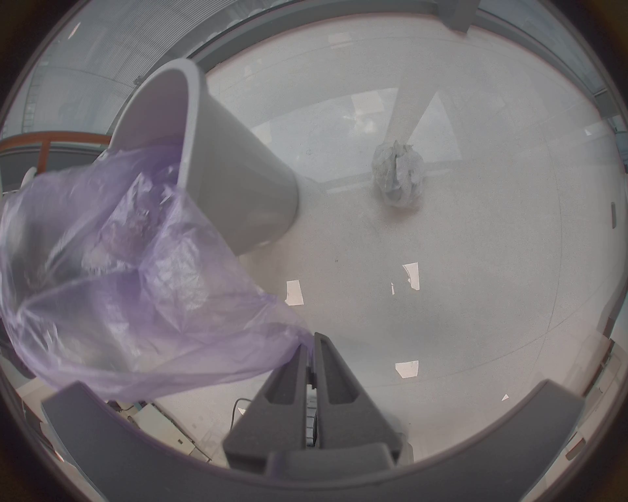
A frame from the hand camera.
- Estimate the distance from the camera to the spot at pixel (355, 162).
A: 26 cm B: 14 cm C: 7 cm D: 4 cm
- A
- Estimate how far the spot at pixel (403, 334) lies from the spot at pixel (355, 162) in the physical scene.
A: 33 cm B: 19 cm C: 58 cm
- A
- Guess how far the spot at pixel (318, 106) is from the lens.
A: 26 cm B: 51 cm
- A
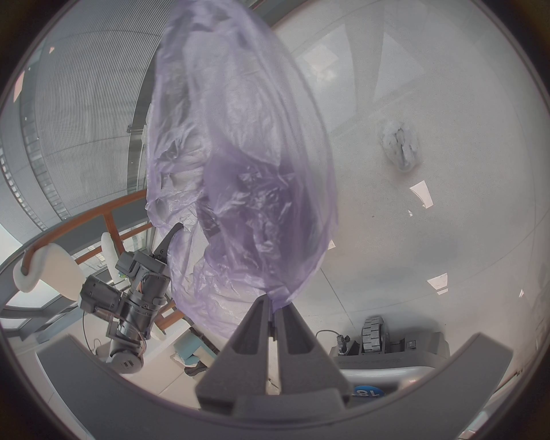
- Estimate the distance from the camera to the spot at pixel (351, 314).
A: 10 cm B: 22 cm C: 45 cm
- C
- Estimate how far the spot at pixel (351, 314) lies from the spot at pixel (354, 288) in the physical scene.
A: 30 cm B: 14 cm C: 66 cm
- B
- Guess how far the spot at pixel (388, 297) is from the lens.
A: 36 cm B: 128 cm C: 68 cm
- A
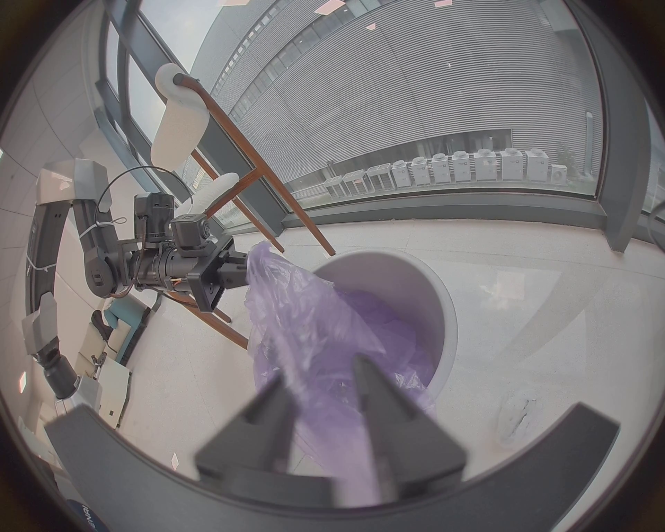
- Estimate the distance from the camera to the spot at pixel (431, 225).
A: 201 cm B: 396 cm C: 52 cm D: 102 cm
- C
- Estimate how far the spot at pixel (406, 210) lies from the spot at pixel (470, 330) in the physical scene.
A: 29 cm B: 42 cm C: 20 cm
- B
- Guess how far the spot at pixel (296, 115) is from the lens.
A: 87 cm B: 55 cm C: 216 cm D: 137 cm
- B
